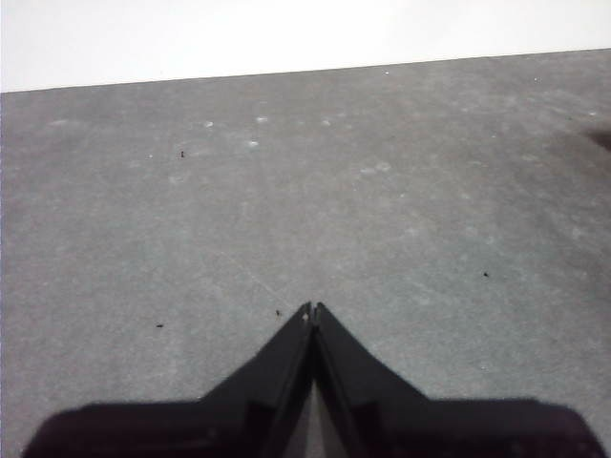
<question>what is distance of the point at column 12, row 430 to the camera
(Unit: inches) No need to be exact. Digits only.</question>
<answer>8</answer>
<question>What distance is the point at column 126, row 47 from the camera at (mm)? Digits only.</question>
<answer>645</answer>
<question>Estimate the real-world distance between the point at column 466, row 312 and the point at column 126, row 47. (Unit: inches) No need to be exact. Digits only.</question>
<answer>24</answer>
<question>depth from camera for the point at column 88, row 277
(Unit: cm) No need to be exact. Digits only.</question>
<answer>31</answer>
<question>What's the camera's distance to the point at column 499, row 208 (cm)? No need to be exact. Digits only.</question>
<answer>37</answer>
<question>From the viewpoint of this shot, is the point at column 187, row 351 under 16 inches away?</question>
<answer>Yes.</answer>
